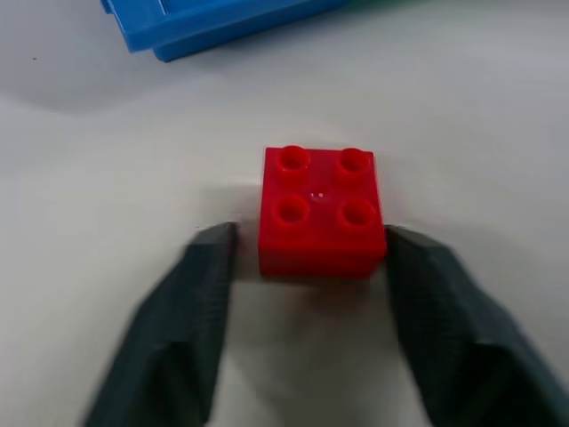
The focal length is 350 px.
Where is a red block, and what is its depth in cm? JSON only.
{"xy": [323, 212], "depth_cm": 8.7}
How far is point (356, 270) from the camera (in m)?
0.09
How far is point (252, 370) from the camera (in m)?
0.09
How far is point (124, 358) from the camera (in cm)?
6.0
